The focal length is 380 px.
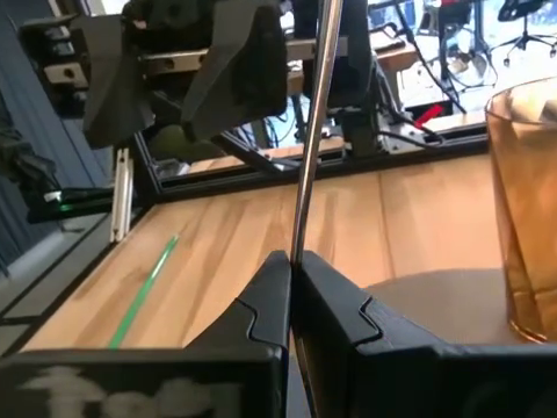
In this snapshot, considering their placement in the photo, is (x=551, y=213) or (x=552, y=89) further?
(x=552, y=89)

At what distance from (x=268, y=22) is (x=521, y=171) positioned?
0.149 metres

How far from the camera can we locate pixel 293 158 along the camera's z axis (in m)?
0.629

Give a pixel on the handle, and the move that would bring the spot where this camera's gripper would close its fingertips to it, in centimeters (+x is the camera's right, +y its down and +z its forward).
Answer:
(313, 138), offset (0.2, -3.5, -1.8)

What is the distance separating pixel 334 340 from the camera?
71 mm

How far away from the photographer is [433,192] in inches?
18.40

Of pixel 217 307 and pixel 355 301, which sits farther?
pixel 217 307

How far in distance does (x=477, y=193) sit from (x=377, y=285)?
19.2 cm

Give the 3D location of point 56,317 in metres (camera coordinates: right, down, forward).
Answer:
(-0.252, 0.123, 0.415)

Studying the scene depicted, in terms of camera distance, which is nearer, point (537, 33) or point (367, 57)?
point (367, 57)

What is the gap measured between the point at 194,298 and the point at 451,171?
0.365 metres

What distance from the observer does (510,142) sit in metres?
0.198

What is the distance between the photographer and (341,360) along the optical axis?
68mm

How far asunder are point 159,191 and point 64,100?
424 mm

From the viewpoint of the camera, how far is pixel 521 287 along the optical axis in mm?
239

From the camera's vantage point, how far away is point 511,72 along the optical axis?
3552 mm

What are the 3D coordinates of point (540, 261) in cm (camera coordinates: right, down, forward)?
(14.9, 3.0, 21.9)

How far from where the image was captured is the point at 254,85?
0.185m
